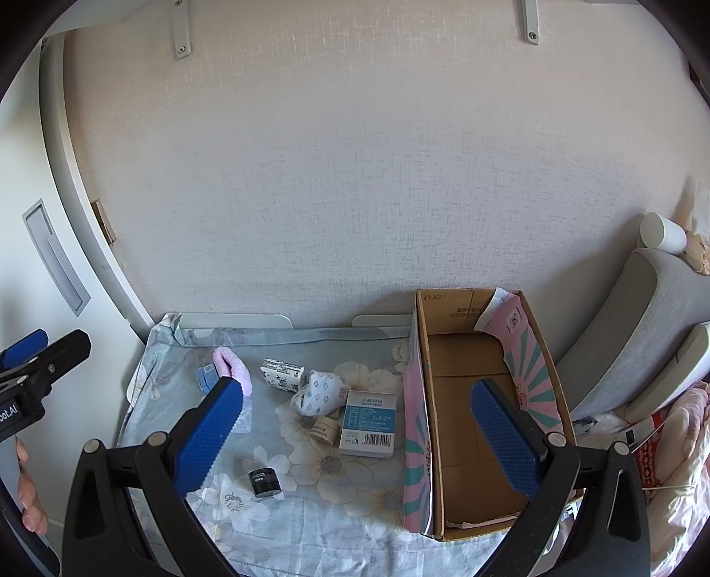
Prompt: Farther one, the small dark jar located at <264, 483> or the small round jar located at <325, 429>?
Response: The small round jar

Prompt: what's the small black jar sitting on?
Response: It's sitting on the pale blue flowered cloth.

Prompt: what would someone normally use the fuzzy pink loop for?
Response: tying back hair

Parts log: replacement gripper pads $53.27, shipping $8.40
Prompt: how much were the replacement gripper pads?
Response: $53.27

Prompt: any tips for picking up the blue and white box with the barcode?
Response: grip the sides gently, don't crush it

